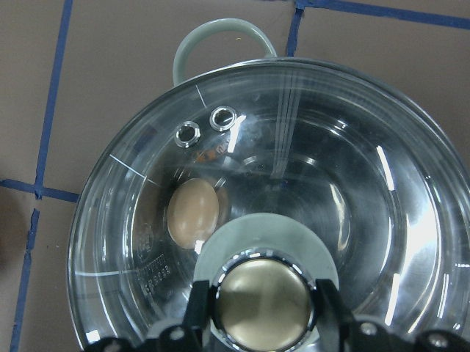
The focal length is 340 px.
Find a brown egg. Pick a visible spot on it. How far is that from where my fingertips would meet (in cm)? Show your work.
Where the fingertips would meet: at (262, 301), depth ≈ 16.0 cm
Brown egg: at (193, 208), depth ≈ 26.5 cm
Ahead = object depth − fingertip depth = 26.5 − 16.0 = 10.5 cm
Right of the fingertips ≈ -4.7 cm
Down from the fingertips ≈ -3.3 cm
Distance = √(ahead² + right² + down²) = √(10.5² + (-4.7)² + (-3.3)²) = 12.0 cm
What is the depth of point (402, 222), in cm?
23.0
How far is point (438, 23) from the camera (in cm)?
31.7
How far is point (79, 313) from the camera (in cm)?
20.4
